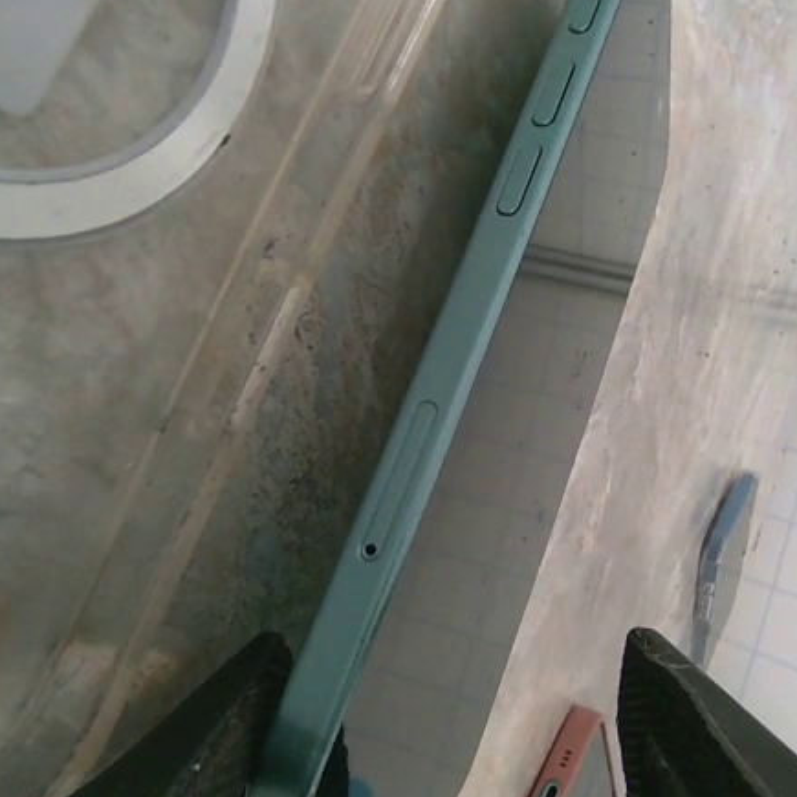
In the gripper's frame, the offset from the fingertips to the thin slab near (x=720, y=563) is 0.154 m to the right, 0.188 m down and 0.259 m forward.
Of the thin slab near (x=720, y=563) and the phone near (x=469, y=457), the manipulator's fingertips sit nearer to the phone.
